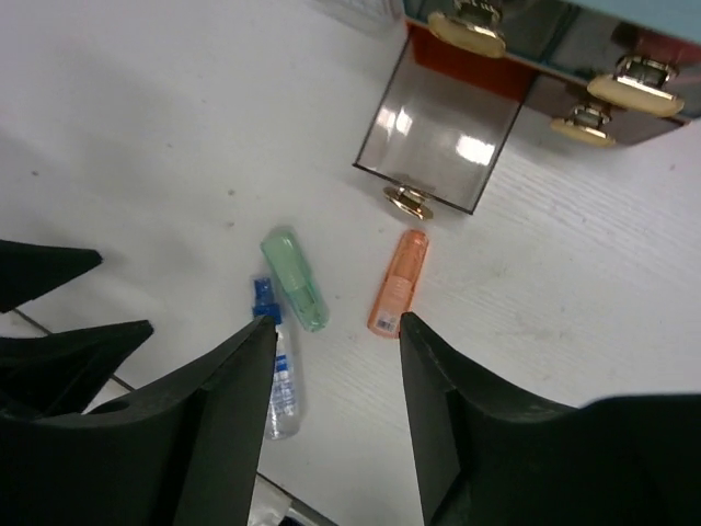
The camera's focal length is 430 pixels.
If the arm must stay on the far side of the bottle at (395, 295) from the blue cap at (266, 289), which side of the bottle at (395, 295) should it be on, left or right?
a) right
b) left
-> a
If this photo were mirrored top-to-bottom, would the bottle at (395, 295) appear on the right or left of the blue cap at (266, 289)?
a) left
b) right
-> b
